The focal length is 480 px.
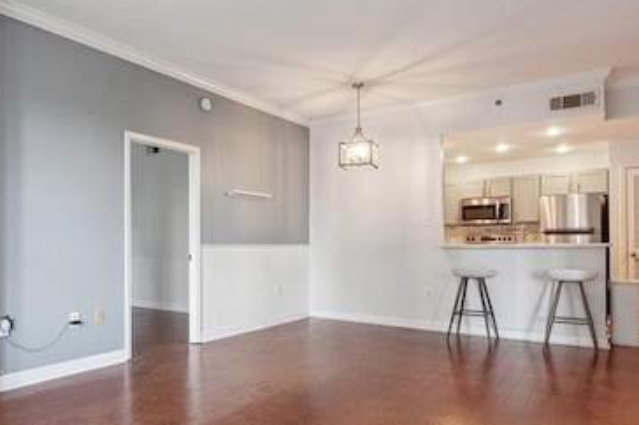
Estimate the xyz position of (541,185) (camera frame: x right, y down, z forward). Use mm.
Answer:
(3345, -384, 8208)

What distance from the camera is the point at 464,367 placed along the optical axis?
4284mm

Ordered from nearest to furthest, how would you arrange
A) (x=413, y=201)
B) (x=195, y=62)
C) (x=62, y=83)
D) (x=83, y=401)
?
(x=83, y=401), (x=62, y=83), (x=195, y=62), (x=413, y=201)

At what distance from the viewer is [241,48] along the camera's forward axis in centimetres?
447

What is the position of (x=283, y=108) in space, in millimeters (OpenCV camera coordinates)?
(-529, -1367, 6491)

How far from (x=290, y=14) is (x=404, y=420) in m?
3.03

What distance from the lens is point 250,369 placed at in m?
3.96

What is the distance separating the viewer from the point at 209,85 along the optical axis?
5319 millimetres

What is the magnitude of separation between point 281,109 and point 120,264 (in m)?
3.30

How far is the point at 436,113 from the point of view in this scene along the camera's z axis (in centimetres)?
634

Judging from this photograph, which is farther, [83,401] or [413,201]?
[413,201]

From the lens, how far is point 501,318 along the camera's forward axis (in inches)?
231

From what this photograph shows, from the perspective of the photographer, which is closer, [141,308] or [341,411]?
[341,411]

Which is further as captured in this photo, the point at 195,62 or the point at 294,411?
the point at 195,62

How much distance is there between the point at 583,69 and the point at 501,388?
3491mm

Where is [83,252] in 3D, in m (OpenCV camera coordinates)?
(-2.00, 0.33, 3.78)

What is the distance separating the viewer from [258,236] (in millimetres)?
6093

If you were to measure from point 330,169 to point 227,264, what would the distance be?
7.68 ft

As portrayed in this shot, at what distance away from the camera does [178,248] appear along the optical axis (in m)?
7.31

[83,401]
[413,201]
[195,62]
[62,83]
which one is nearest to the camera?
[83,401]

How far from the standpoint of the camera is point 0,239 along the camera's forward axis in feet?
10.5

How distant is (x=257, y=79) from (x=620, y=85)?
13.0 feet

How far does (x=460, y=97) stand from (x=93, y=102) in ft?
13.8
